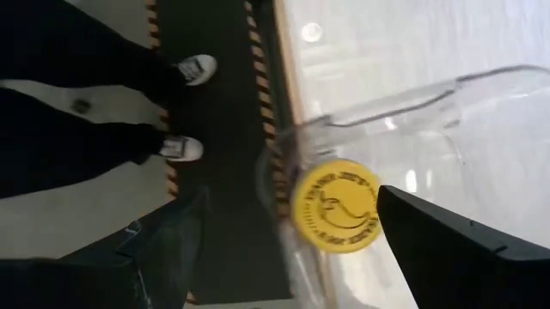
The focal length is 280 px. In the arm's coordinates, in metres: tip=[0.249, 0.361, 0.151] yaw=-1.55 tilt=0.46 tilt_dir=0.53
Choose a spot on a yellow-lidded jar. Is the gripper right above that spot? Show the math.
Yellow-lidded jar: at (335, 206)
Going straight down, the gripper lands at: (310, 190)
Error right in the image ≈ 0.013 m
Error up in the image ≈ -0.007 m
Image right, in the arm's axes = (cos(yaw), sin(yaw)) = (cos(-1.55), sin(-1.55)) = (0.021, -1.000)
Image up, in the arm's axes = (-sin(yaw), cos(yaw)) = (1.000, 0.021)
Move = error right * image right + error up * image up = 0.013 * (0.021, -1.000) + (-0.007) * (1.000, 0.021) = (-0.007, -0.013) m
Target = tip + move = (0.249, 0.361) + (-0.007, -0.013) = (0.242, 0.348) m
Distance to move = sqrt((-0.007)^2 + (-0.013)^2) = 0.015 m
Lined up (within 0.02 m)? 0.015 < 0.02, so yes
